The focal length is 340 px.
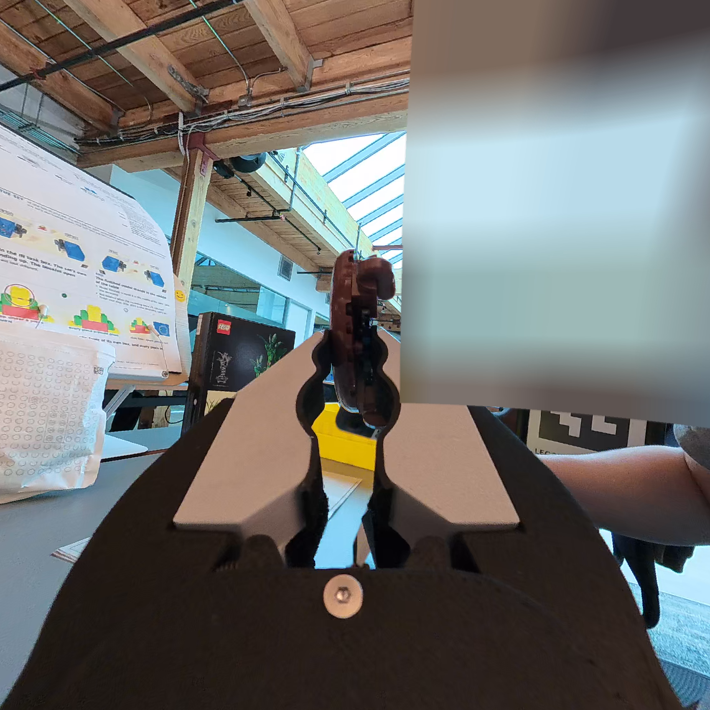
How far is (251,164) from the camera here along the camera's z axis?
11.479 ft

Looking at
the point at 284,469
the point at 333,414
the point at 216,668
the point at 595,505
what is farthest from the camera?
the point at 333,414

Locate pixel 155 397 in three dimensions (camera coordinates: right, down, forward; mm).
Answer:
(-1196, 259, 2000)

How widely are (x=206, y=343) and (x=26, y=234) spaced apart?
0.272 metres

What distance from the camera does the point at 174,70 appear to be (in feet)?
9.676

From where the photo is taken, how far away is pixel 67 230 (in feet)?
1.658

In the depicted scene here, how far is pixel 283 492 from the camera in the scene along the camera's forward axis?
68mm

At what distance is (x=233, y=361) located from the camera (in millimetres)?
641

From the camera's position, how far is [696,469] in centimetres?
37.1

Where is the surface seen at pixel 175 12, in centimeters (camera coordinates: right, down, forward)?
(-138.3, -262.6, 264.8)

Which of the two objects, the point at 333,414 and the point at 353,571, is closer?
the point at 353,571

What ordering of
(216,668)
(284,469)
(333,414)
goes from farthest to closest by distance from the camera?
(333,414) → (284,469) → (216,668)

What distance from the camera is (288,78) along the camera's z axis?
295.5 cm

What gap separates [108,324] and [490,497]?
0.620 m

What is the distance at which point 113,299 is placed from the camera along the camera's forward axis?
54.3cm

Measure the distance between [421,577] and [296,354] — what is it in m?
0.078

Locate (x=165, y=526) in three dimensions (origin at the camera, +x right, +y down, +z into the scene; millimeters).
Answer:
(-36, 33, 62)

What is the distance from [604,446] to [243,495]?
0.755 meters

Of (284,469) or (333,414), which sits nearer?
(284,469)

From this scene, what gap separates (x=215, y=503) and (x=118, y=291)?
2.028 feet

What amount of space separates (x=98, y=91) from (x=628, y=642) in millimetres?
5242

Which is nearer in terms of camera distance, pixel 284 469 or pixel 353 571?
pixel 353 571

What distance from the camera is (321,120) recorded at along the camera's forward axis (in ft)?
9.169
